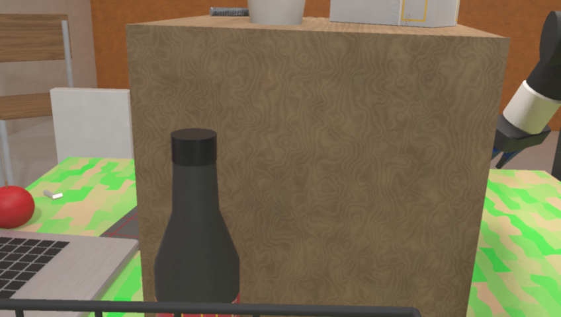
Prompt: What distance is the hex key @ (x=52, y=195) from the camera at? (Unit: cm) Roughly is fine. Number only.
Response: 81

Prompt: Would the bottle @ (x=196, y=230) be farther from the viewpoint than point (x=479, y=193)? Yes or no?
Response: no

Prompt: Compared with point (x=134, y=251), is point (x=332, y=234) closer to the camera? Yes or no?
Response: yes

Prompt: Camera distance of point (x=544, y=117)? (Unit: cm) Roughly is fine. Number only.
Response: 63

Prompt: please estimate depth for point (x=147, y=211)
(Unit: cm) Roughly is fine. Number only.
Response: 48

